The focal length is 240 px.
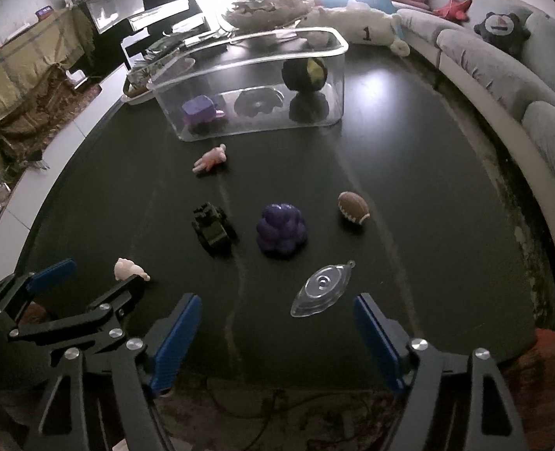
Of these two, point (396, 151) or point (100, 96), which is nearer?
point (396, 151)

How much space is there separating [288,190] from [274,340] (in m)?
0.13

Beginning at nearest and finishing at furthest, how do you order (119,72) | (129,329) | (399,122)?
1. (129,329)
2. (399,122)
3. (119,72)

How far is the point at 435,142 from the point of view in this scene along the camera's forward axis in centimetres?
22.4

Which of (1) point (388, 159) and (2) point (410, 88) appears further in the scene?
(2) point (410, 88)

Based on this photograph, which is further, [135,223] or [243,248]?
[135,223]

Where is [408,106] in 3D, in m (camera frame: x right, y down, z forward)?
(0.182, -0.167, 0.268)

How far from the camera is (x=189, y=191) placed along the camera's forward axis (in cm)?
23.7

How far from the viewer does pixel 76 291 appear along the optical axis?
0.637 feet

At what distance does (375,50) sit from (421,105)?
0.910 ft

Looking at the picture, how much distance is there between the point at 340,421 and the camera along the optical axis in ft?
1.15

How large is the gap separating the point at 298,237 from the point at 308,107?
157 millimetres

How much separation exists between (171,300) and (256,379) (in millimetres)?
93

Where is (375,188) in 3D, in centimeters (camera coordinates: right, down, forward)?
(8.8, -3.4, 20.2)

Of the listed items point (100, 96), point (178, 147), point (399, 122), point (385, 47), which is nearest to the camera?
point (399, 122)

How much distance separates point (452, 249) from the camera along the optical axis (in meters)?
0.16

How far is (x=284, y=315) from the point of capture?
0.516ft

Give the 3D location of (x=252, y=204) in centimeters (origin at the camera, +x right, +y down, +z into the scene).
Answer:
(-2.2, -1.9, 21.3)

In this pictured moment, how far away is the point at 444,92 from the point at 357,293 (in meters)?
1.45

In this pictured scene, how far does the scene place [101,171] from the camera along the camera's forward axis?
1.012 feet

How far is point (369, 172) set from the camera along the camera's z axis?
0.21 metres

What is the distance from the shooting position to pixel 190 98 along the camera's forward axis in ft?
0.76

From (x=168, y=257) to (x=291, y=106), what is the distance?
201 mm
